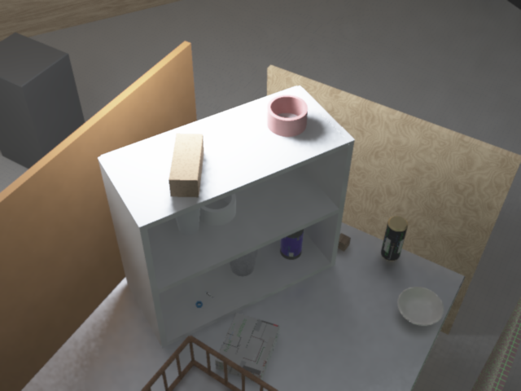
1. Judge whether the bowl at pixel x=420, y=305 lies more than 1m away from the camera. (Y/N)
Y
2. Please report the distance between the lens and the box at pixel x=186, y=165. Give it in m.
around 1.31m
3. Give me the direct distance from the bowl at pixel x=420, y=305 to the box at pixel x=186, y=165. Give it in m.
around 0.76m
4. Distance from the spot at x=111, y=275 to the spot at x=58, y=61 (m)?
around 1.19m
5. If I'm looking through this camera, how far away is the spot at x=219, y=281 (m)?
around 1.71m
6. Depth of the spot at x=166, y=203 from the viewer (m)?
around 1.30m
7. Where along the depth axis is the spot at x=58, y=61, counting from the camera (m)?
around 2.67m
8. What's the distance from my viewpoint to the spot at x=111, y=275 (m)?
around 1.87m
